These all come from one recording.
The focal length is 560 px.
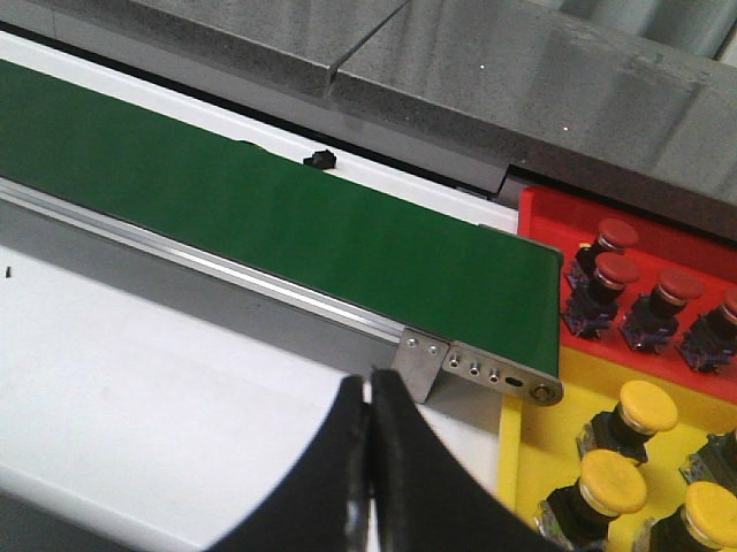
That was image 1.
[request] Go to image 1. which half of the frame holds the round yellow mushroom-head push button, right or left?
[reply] right
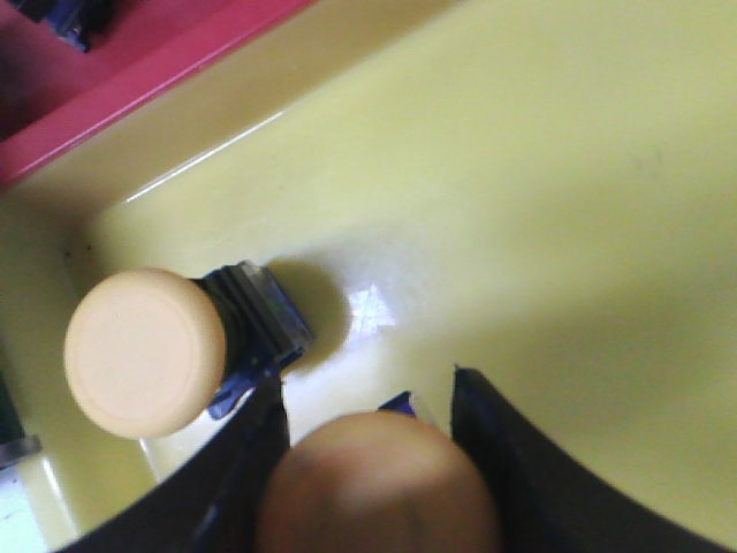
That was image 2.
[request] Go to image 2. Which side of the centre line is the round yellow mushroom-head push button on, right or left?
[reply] left
